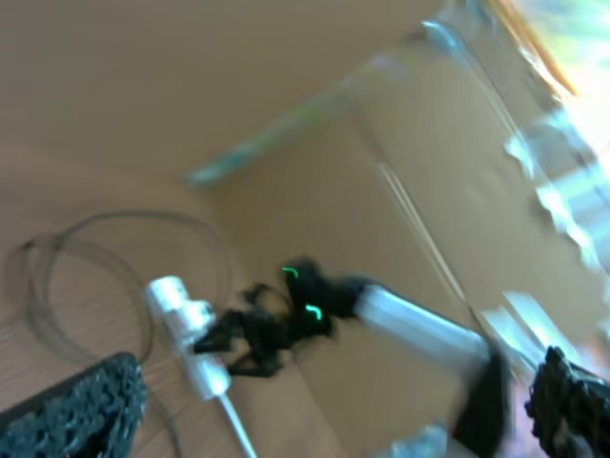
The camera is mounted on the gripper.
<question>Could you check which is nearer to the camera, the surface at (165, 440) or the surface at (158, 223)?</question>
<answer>the surface at (165, 440)</answer>
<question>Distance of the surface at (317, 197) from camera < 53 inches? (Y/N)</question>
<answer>Y</answer>
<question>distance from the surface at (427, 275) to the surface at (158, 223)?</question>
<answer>23.7 inches</answer>
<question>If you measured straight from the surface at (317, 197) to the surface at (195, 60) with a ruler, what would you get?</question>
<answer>18.5 inches</answer>
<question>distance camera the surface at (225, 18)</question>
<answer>24.1 inches</answer>
